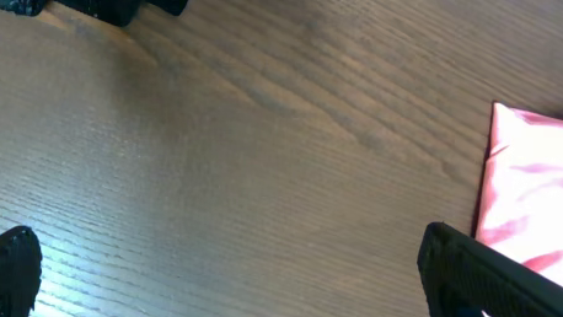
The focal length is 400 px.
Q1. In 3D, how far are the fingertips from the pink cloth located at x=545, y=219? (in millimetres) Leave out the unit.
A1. 371

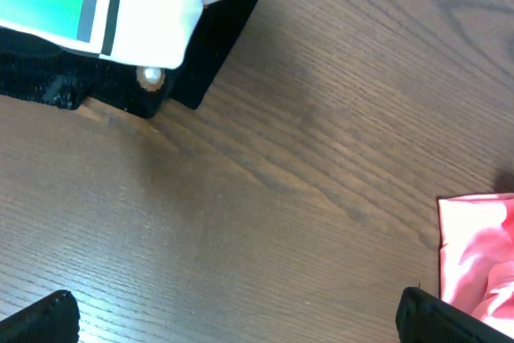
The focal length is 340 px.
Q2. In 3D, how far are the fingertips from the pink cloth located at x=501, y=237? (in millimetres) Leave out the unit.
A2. 361

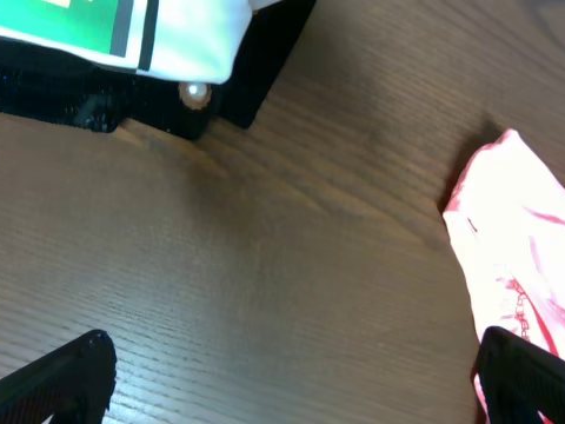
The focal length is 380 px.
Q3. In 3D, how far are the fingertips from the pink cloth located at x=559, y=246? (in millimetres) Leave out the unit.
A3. 322

